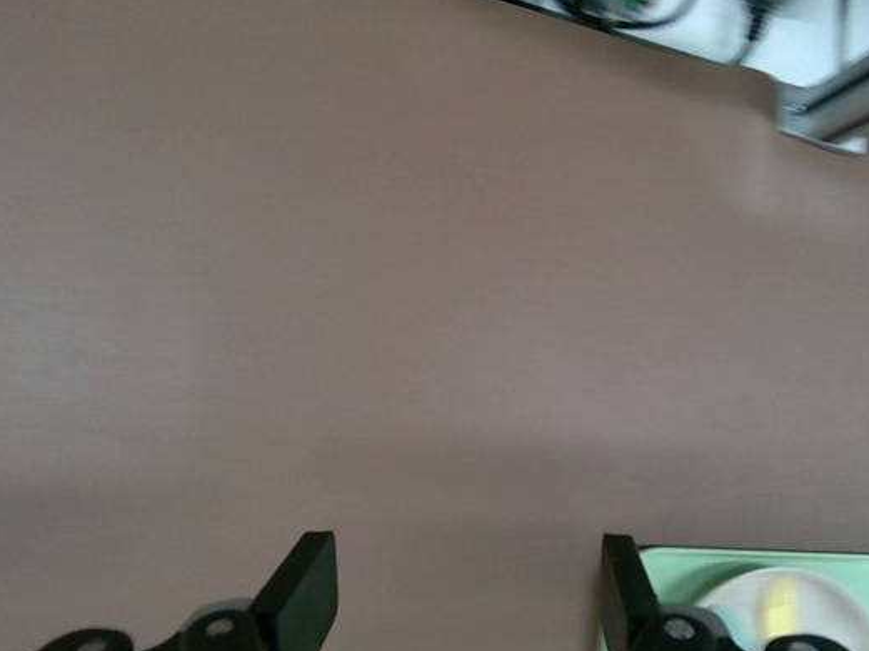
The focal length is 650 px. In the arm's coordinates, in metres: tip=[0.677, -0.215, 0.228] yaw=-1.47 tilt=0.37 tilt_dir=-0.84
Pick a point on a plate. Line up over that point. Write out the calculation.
Plate: pixel (821, 613)
Spot straight below the gripper: (375, 502)
Error right in the image: about 0.296 m
Error up in the image: about -0.086 m
Image right, in the arm's axes = (cos(yaw), sin(yaw)) = (cos(-1.47), sin(-1.47)) = (0.101, -0.995)
Image up, in the arm's axes = (-sin(yaw), cos(yaw)) = (0.995, 0.101)
Move = error right * image right + error up * image up = 0.296 * (0.101, -0.995) + (-0.086) * (0.995, 0.101) = (-0.056, -0.303) m
Goal = tip + move = (0.677, -0.215) + (-0.056, -0.303) = (0.621, -0.518) m
Length of the move = sqrt((-0.056)^2 + (-0.303)^2) = 0.308 m
Lined up already (within 0.02 m)? 0.308 >= 0.02, so no
